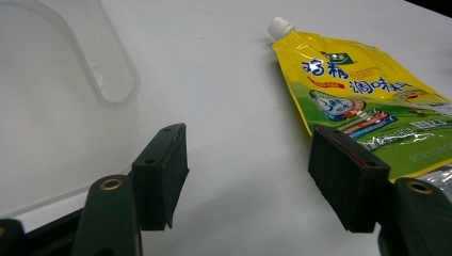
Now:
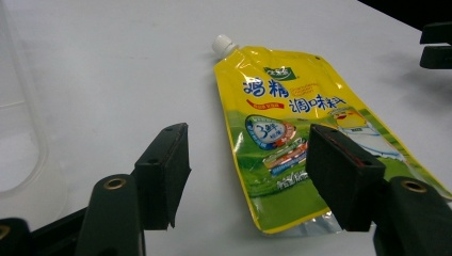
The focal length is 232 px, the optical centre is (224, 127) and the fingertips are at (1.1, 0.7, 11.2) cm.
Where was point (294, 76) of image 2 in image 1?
[352, 61]
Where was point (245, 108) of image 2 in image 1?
[307, 83]
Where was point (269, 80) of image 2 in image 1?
[327, 61]
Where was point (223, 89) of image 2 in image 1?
[284, 64]
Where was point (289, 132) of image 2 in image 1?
[358, 105]
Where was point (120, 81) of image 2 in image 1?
[179, 55]
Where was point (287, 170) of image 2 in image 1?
[366, 135]
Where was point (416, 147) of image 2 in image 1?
out of view
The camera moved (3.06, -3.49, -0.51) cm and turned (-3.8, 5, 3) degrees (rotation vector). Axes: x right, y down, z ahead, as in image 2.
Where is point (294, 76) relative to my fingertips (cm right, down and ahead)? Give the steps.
Same point in image 1: (352, 61)
Lens distortion: small
Corrected for the turn = (352, 61) rotated by (3.8, -5, -3) degrees = (325, 41)
Parallax in y = 41 − 76 = -35 px
Pixels from centre = 41 − 127 = -86 px
Depth = (focal length × move down − pixels from centre × move ahead) ÷ parallax = (232 × (-3.49) − (-86) × (-0.51)) ÷ (-35) = (-809.68 − 43.86) ÷ (-35) = -853.54 ÷ (-35) = 24.4 cm
Right of the camera = (x − centre x) × depth ÷ focal length = (294 − 224) × 24.4 ÷ 232 = 7.4 cm
Down from the camera = (y − centre y) × depth ÷ focal length = (76 − 127) × 24.4 ÷ 232 = -5.4 cm
Offset = (right, down, depth) − fingertips = (7.4, -5.4, 24.4) − (1.1, 0.7, 11.2) = (6.3, -6.1, 13.2) cm
Between the fingers? no
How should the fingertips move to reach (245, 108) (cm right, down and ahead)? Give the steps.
Same point in image 1: (307, 83)
Lens distortion: small
Corrected for the turn = (307, 83) rotated by (3.8, -5, -3) degrees = (283, 64)
Parallax in y = 64 − 108 = -44 px
Pixels from centre = 64 − 127 = -63 px
Depth = (focal length × move down − pixels from centre × move ahead) ÷ parallax = (232 × (-3.49) − (-63) × (-0.51)) ÷ (-44) = (-809.68 − 32.13) ÷ (-44) = -841.81 ÷ (-44) = 19.1 cm
Right of the camera = (x − centre x) × depth ÷ focal length = (245 − 224) × 19.1 ÷ 232 = 1.7 cm
Down from the camera = (y − centre y) × depth ÷ focal length = (108 − 127) × 19.1 ÷ 232 = -1.6 cm
Offset = (right, down, depth) − fingertips = (1.7, -1.6, 19.1) − (1.1, 0.7, 11.2) = (0.6, -2.3, 7.9) cm
Between the fingers? no
